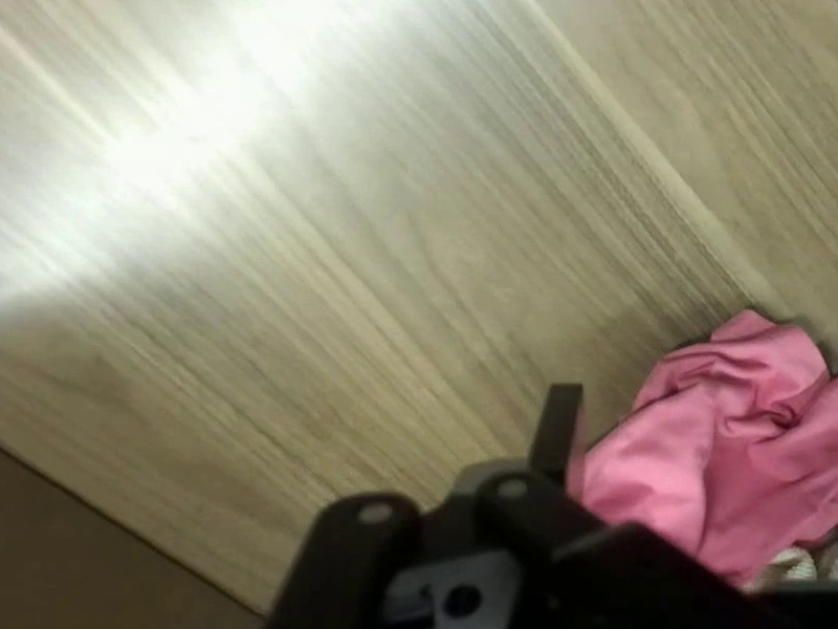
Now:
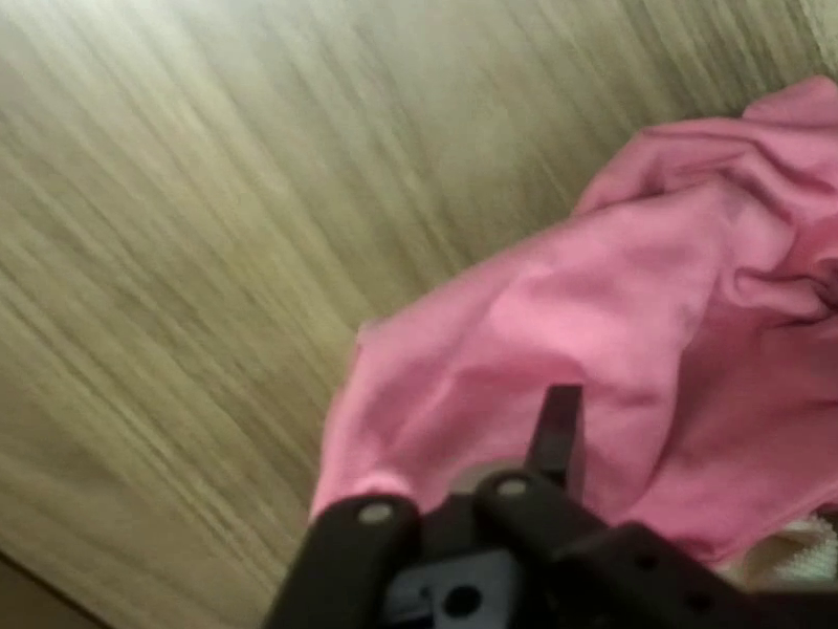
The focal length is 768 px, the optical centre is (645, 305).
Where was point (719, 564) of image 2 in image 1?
[741, 582]
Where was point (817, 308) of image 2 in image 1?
[775, 430]
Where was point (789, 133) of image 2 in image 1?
[735, 344]
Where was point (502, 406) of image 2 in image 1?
[617, 516]
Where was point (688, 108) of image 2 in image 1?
[683, 338]
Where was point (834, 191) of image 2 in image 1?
[768, 365]
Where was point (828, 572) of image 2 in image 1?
[809, 578]
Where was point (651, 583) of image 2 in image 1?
on the gripper
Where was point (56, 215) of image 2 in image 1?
[361, 459]
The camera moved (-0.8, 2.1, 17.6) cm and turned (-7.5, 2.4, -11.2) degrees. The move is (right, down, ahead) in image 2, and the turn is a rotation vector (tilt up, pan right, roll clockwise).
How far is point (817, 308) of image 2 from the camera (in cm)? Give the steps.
In image 1: (775, 430)
Lens distortion: small
With the camera's turn undone = (775, 430) rotated by (7.5, -2.4, 11.2) degrees = (724, 348)
Disparity in x = 724 - 817 = -93 px
Pixels from centre = 724 - 645 = 79 px
Depth = (focal length * move right - pixels from centre * move ahead) / disparity = (768 * (-0.8) - 79 * 17.6) / (-93) = (-614.4 - 1390.4) / (-93) = -2004.8 / (-93) = 21.6 cm
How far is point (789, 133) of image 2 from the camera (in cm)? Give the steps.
In image 1: (735, 344)
Lens distortion: small
With the camera's turn undone = (735, 344) rotated by (7.5, -2.4, 11.2) degrees = (703, 258)
Disparity in y = 258 - 133 = 125 px
Pixels from centre = 258 - 305 = -47 px
Depth = (focal length * move down - pixels from centre * move ahead) / disparity = (768 * 2.1 - (-47) * 17.6) / 125 = (1612.8 - (-827.2)) / 125 = 2440 / 125 = 19.5 cm
